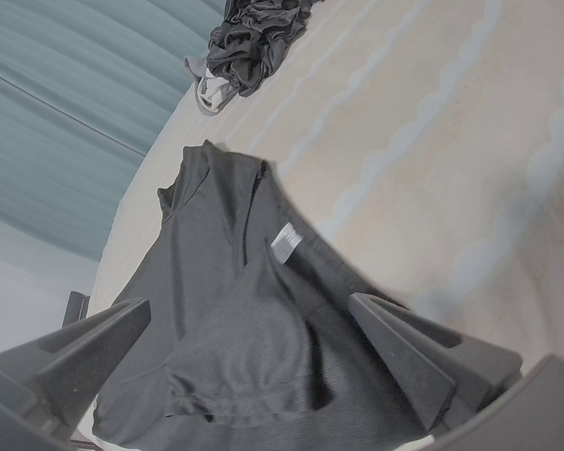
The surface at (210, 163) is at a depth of 10.2in.
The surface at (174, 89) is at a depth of 47.5in.
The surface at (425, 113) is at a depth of 4.6in.
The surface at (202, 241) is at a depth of 9.6in.
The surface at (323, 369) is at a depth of 4.2in.
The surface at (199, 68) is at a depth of 13.5in.
